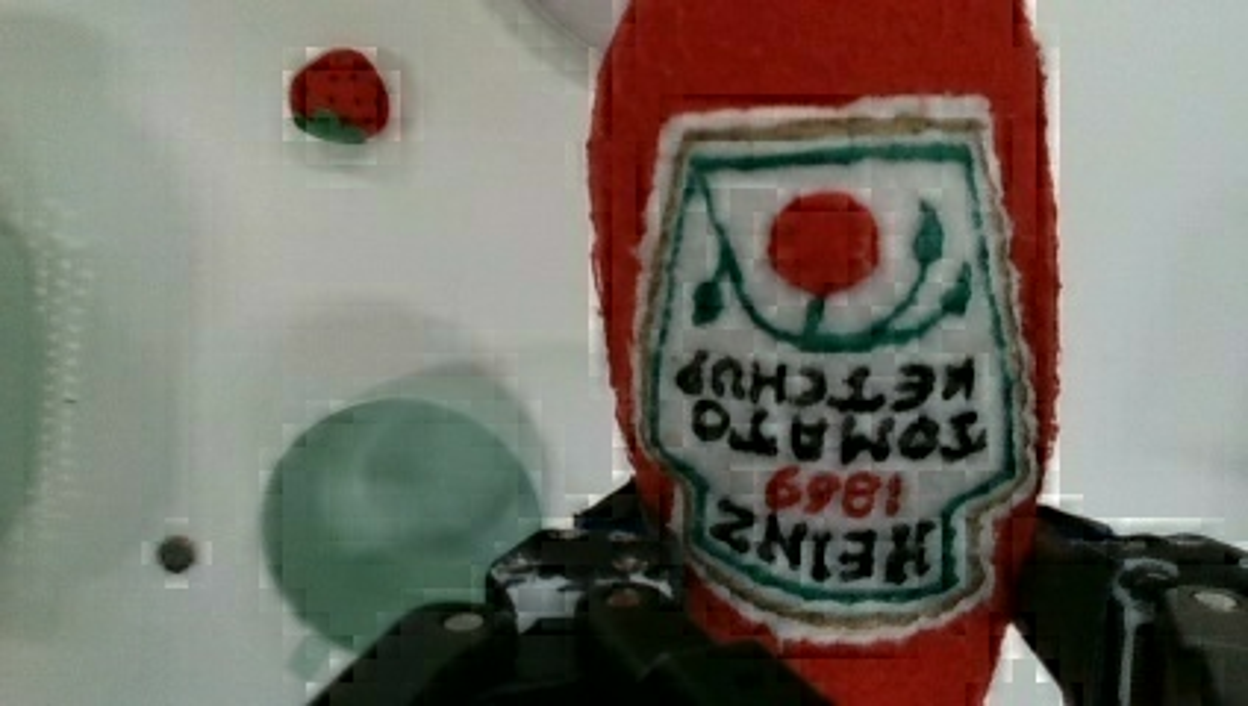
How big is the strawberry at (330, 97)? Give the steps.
Real size: about 4.6 cm
Endpoints: (289, 97), (387, 97)
Apparent size = 387 - 289 = 98 px
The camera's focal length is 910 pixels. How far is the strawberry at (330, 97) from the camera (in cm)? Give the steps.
Depth = focal length * real size / apparent size = 910 * 4.6 / 98 = 42.7 cm
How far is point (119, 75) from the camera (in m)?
0.43
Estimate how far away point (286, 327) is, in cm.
43.0
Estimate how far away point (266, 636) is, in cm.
42.7
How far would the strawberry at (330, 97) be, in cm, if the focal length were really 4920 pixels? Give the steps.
Depth = focal length * real size / apparent size = 4920 * 4.6 / 98 = 230.9 cm
